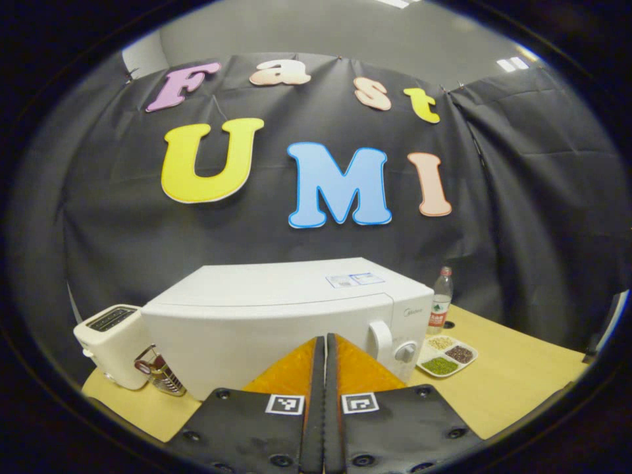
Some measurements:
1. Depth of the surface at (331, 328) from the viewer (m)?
0.228 m
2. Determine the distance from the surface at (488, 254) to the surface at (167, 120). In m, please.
1.533 m
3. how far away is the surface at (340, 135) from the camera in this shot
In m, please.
0.666 m
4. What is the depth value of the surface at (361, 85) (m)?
0.689 m
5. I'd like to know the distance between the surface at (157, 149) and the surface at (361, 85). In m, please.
0.866 m
